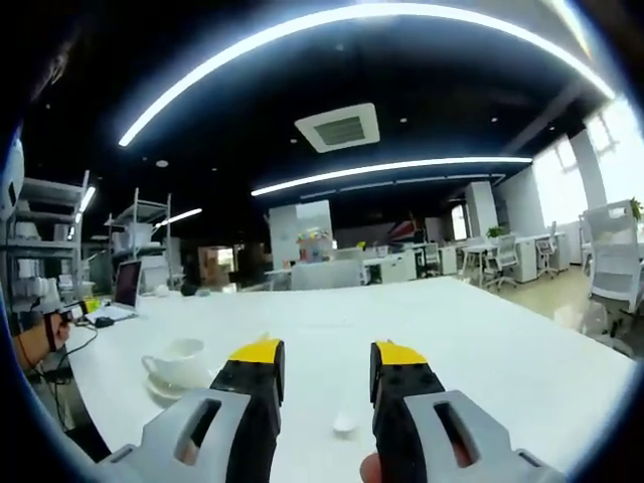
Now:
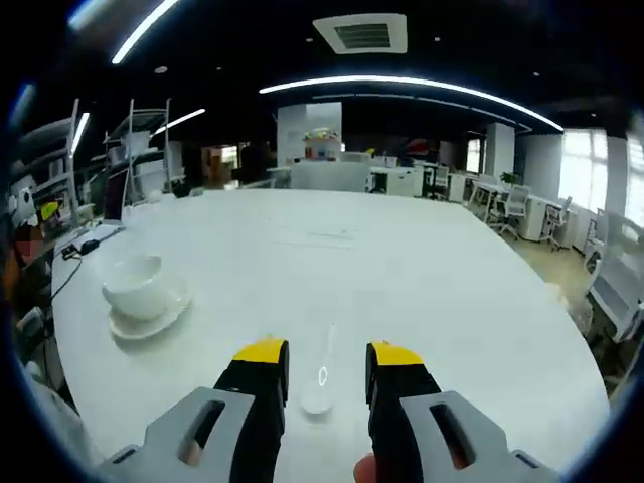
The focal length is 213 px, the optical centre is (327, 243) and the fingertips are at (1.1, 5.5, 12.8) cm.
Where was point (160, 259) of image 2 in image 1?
[199, 341]
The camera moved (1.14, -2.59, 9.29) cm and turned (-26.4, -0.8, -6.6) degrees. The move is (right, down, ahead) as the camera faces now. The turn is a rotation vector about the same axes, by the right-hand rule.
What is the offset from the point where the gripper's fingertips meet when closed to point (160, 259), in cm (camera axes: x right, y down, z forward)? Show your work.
Match in image 1: (199, 341)
Lens distortion: too large to triangulate
Depth by eye ≈ 22.2 cm
Right of the camera ≈ -22.5 cm
Down from the camera ≈ 2.1 cm
From the fingertips = (right, down, depth) − fingertips = (-22.5, 2.1, 22.2) − (1.1, 5.5, 12.8) = (-23.6, -3.4, 9.4) cm
Between the fingers? no
